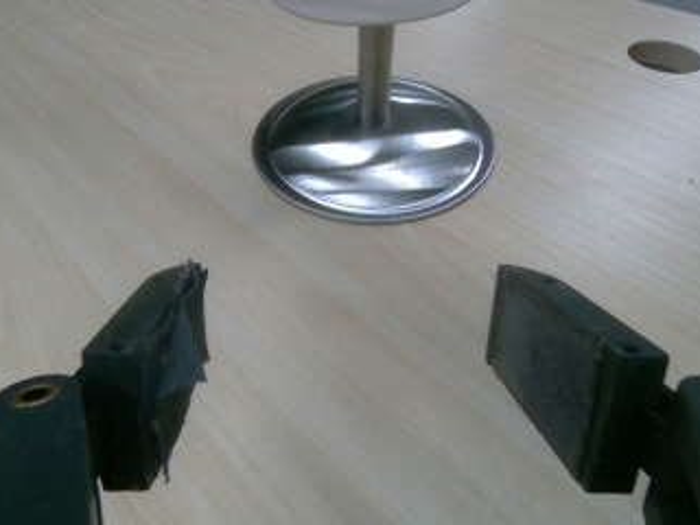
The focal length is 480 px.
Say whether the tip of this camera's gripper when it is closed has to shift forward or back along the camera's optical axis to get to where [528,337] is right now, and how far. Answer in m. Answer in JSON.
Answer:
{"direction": "back", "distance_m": 0.022}

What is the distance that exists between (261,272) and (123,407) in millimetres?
168

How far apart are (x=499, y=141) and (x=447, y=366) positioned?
0.528 feet

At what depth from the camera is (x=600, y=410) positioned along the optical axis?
74 mm

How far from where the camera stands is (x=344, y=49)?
375 mm

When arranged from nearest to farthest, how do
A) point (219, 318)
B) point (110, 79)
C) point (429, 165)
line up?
point (219, 318) → point (429, 165) → point (110, 79)

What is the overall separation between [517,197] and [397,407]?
0.141 meters

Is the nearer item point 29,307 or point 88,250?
point 29,307

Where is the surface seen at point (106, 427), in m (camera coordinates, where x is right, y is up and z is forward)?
(-0.036, -0.024, 0.066)

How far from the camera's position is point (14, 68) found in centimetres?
35.8

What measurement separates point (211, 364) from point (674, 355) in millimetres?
195

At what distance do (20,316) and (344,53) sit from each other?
11.38 inches

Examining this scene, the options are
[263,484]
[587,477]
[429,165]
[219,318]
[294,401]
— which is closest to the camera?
[587,477]

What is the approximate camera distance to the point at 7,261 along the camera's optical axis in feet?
0.766

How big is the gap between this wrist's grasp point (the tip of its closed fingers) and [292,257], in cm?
13.0

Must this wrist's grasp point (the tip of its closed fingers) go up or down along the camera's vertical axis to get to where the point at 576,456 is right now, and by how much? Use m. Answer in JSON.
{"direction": "down", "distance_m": 0.024}

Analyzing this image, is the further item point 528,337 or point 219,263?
point 219,263

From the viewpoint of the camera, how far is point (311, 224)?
25.4cm

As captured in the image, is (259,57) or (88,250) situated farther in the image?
(259,57)

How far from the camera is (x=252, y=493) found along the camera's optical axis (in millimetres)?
169

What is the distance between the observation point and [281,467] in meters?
0.175

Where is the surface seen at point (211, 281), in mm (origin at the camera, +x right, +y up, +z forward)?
(-68, -9, 228)

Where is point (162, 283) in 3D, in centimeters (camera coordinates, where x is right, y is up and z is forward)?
(-3.5, -0.4, 8.6)

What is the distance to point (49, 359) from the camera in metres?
0.199

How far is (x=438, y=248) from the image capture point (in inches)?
9.65

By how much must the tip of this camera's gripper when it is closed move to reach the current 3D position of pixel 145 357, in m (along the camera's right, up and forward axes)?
(-0.027, -0.007, -0.047)

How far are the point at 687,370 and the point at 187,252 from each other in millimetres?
229
